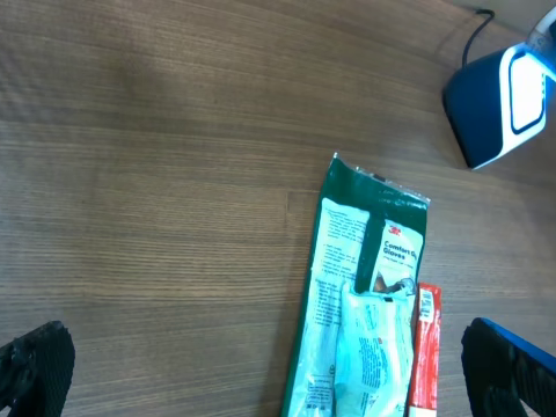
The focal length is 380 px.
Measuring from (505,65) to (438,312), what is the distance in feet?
0.862

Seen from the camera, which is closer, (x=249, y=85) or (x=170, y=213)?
(x=170, y=213)

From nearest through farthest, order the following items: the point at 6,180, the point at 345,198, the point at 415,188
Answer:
the point at 6,180, the point at 345,198, the point at 415,188

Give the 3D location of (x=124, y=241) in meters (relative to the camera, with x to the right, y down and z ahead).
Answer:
(-0.118, 0.025, 0.286)

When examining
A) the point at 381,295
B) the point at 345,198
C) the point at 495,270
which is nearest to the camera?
the point at 381,295

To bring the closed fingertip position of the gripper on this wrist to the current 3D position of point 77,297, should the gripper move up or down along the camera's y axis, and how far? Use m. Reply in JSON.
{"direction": "down", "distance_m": 0.030}

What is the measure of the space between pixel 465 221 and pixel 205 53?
0.346 metres

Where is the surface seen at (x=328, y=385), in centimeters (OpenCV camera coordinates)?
(4.2, 14.9, 31.7)

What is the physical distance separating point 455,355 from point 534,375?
39.4cm

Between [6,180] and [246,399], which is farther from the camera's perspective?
[246,399]

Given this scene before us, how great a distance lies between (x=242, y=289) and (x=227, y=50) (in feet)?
0.717

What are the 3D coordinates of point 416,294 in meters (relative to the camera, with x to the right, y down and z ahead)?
(0.143, 0.089, 0.390)

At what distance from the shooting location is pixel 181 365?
290mm

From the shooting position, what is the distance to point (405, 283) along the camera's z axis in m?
0.379

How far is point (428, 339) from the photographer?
1.258ft

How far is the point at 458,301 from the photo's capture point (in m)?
0.426

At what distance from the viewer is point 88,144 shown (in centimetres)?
28.5

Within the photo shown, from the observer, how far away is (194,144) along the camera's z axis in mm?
321

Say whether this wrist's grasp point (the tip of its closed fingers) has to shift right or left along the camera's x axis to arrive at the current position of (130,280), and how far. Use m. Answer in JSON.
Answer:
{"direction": "left", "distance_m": 0.110}

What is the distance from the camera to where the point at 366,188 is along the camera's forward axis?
1.246 ft

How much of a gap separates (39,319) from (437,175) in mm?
414

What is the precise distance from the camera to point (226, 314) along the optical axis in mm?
311

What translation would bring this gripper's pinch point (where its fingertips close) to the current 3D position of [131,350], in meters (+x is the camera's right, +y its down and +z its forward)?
(-0.106, 0.072, 0.181)

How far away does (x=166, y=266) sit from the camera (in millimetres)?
296

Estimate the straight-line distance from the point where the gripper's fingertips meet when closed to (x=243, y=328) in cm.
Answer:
23.2

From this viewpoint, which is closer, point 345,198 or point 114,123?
point 114,123

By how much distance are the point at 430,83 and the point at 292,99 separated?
7.79 inches
